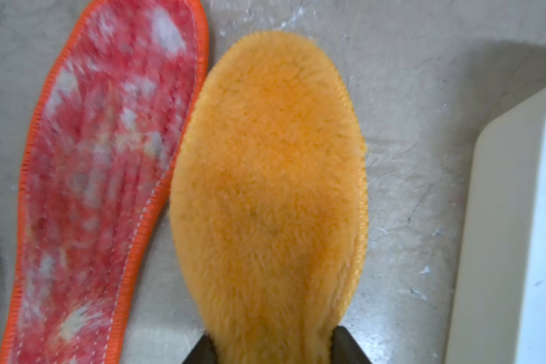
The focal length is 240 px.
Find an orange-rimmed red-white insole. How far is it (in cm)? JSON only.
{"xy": [125, 78], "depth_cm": 11.6}
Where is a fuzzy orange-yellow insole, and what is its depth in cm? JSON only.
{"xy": [268, 217], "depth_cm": 8.7}
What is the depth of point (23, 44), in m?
0.122
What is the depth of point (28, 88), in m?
0.122
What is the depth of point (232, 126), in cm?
8.7
